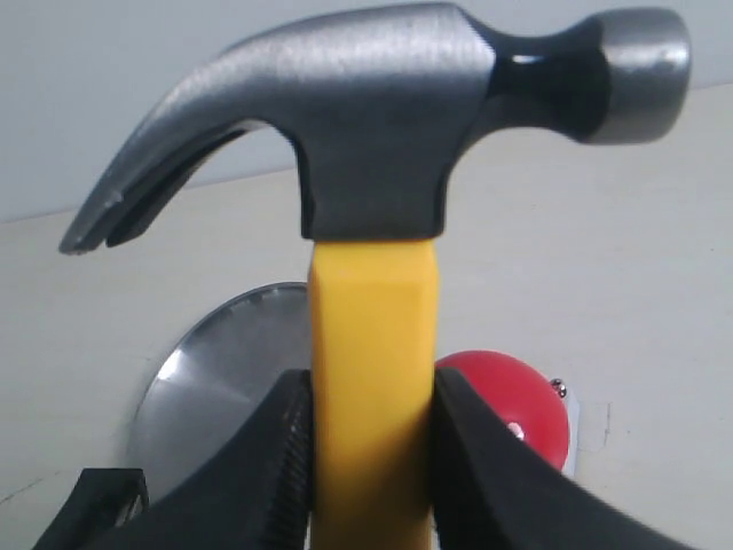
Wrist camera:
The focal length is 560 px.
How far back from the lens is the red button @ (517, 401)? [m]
~0.287 meters
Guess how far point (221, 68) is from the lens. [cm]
~8.5 centimeters
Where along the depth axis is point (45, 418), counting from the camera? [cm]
~54.3 centimeters
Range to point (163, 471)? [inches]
~16.7 inches
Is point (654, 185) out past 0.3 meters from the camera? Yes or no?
Yes
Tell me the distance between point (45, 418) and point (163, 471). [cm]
~19.5 centimeters
